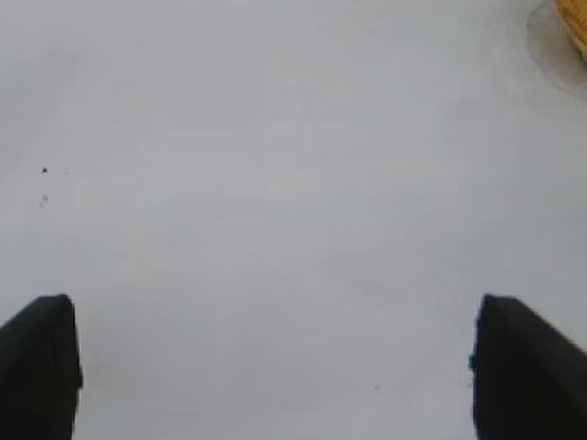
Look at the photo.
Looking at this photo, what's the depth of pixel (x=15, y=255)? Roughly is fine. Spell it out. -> forty-one centimetres
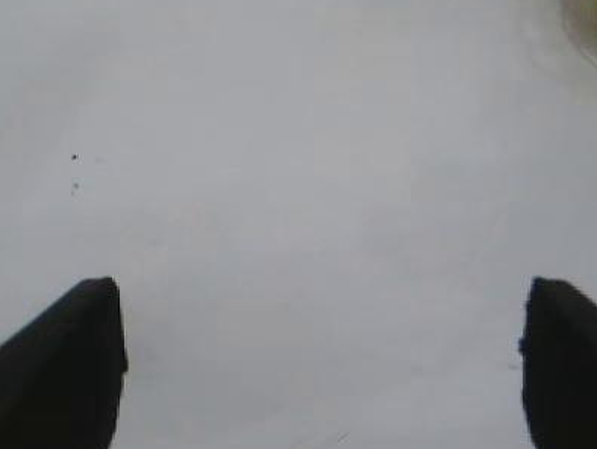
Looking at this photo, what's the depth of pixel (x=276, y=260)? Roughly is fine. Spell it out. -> forty centimetres
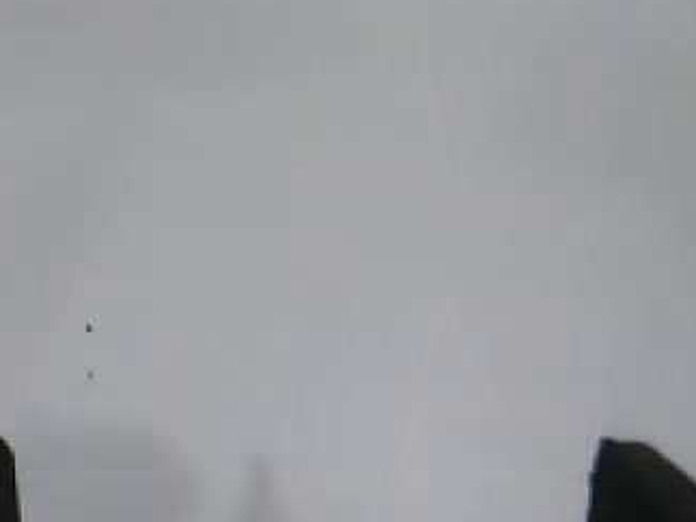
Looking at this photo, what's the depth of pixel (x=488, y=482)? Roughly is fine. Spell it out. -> forty-six centimetres
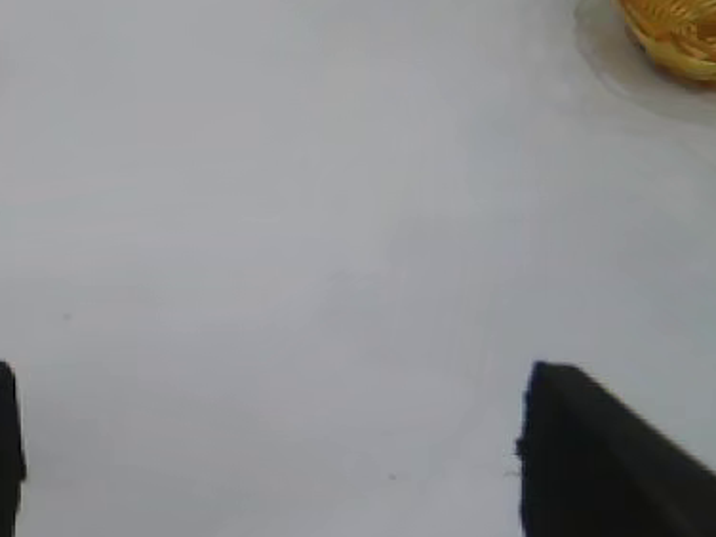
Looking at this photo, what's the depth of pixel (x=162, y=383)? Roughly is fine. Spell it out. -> thirty-eight centimetres
